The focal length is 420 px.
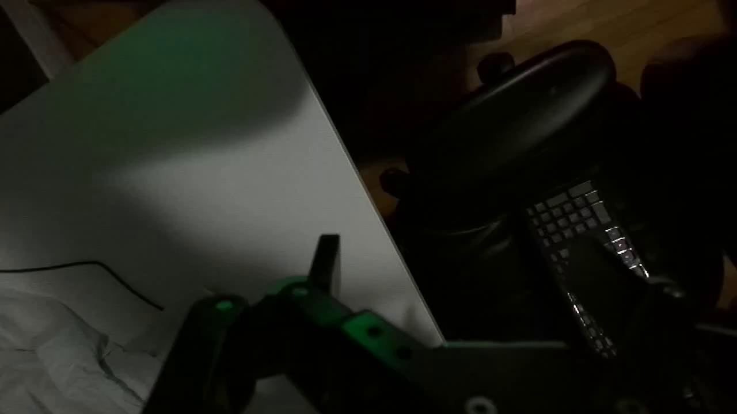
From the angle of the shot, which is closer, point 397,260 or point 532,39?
point 397,260

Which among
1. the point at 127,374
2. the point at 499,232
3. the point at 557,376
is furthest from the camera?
the point at 499,232

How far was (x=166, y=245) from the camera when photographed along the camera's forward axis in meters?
0.522

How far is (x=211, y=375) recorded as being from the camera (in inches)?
3.32

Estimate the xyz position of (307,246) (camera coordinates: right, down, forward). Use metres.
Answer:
(-0.074, 0.044, 0.495)

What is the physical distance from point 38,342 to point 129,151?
11.82 inches

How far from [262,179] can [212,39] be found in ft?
0.503

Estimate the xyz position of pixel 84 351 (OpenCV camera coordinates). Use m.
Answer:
(-0.365, 0.183, 0.539)

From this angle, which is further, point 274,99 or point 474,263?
point 474,263

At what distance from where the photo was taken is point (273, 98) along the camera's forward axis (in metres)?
0.448

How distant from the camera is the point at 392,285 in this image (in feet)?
1.623

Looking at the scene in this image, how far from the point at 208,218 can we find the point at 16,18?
122.8 centimetres

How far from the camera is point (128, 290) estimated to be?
0.551m

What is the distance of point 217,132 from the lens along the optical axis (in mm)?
467

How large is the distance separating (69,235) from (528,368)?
24.08 inches

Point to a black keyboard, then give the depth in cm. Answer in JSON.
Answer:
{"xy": [567, 218], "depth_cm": 70.5}

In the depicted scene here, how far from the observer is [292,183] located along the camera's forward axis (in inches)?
18.66

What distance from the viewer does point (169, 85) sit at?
45.8 cm
